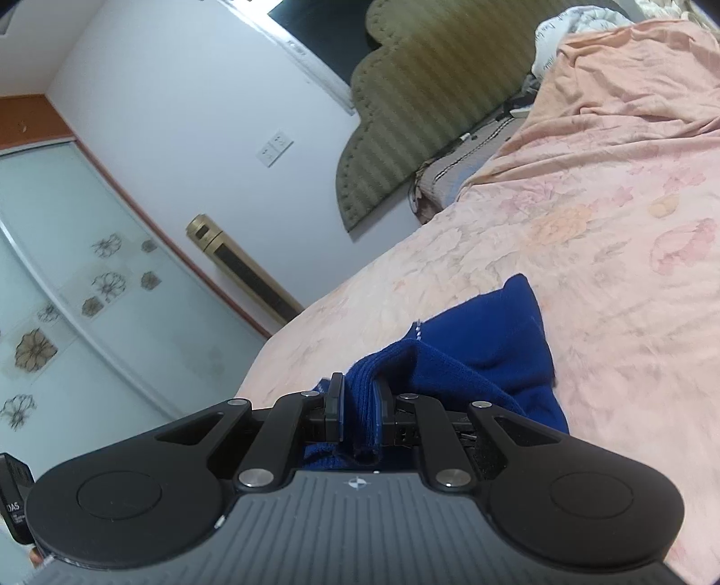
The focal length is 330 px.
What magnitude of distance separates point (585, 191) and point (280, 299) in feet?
4.270

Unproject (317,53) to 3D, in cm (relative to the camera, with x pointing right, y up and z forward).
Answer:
(-17.9, 117.6, 125.5)

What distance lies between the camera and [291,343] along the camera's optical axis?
827mm

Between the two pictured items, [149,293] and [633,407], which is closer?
[633,407]

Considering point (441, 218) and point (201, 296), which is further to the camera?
point (201, 296)

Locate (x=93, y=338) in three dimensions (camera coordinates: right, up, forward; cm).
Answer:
(-95.8, -13.0, 94.5)

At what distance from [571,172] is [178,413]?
134.0cm

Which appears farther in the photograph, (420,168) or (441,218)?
(420,168)

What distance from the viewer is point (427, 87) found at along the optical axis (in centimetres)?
122.4

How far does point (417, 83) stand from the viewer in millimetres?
1217

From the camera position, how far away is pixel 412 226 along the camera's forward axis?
60.99 inches

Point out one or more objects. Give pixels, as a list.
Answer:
- glass wardrobe door [67,293]

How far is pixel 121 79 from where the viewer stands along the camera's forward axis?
1194mm

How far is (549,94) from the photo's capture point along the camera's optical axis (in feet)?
1.780

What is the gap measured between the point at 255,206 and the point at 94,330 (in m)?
0.944

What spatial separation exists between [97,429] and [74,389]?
0.519 feet

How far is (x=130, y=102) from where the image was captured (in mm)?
1264

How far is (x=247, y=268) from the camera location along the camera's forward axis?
141.4cm
